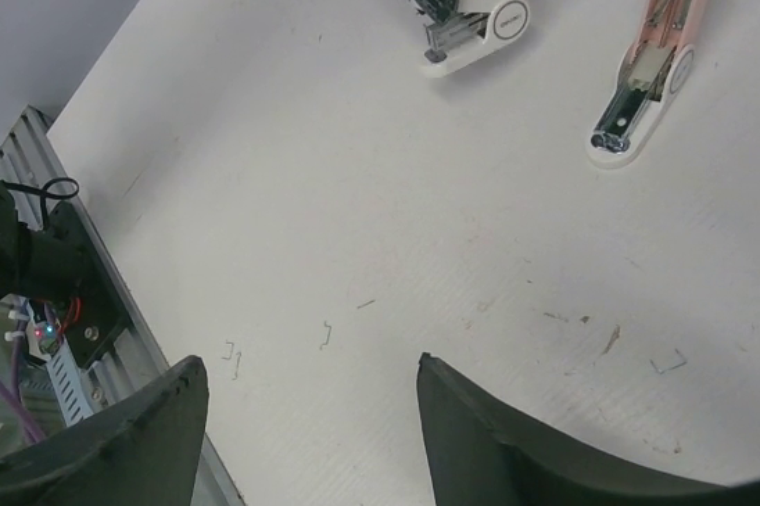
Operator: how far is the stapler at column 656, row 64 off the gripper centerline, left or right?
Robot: right 0.171 metres
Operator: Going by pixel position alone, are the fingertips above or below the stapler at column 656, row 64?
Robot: below
